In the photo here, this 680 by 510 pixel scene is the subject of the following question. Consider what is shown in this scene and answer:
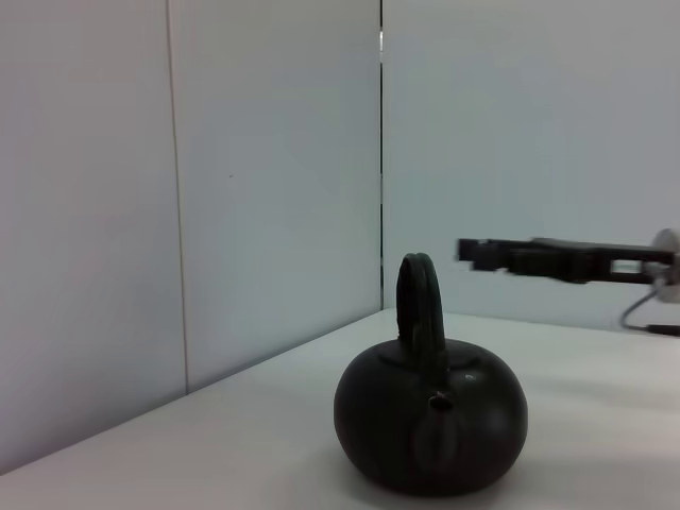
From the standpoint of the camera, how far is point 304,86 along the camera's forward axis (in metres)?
0.779

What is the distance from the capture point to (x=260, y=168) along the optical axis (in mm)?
723

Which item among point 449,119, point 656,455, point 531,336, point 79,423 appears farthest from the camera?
point 449,119

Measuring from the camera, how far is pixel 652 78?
0.772m

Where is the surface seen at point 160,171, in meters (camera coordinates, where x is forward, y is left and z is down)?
(0.603, 0.159, -0.080)

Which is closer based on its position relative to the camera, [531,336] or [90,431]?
[90,431]

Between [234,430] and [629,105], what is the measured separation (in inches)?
23.67

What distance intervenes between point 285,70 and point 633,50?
0.414 metres

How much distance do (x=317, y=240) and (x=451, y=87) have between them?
28.6cm

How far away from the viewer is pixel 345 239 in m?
0.887

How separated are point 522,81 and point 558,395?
0.429 m

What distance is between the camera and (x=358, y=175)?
903mm

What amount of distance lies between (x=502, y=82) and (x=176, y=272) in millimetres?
501

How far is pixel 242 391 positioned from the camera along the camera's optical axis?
0.643m

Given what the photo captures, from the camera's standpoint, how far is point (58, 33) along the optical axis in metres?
0.506

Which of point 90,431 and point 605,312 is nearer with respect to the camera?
point 90,431

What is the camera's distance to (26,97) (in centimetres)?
48.8

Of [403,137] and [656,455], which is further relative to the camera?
[403,137]

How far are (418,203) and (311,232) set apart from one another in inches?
7.90

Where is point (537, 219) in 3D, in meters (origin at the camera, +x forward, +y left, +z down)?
(0.864, -0.271, -0.051)

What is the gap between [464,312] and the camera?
939mm

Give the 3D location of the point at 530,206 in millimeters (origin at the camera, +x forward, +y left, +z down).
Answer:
(865, -264, -68)

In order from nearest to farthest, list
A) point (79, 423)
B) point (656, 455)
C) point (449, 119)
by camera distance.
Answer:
point (656, 455)
point (79, 423)
point (449, 119)
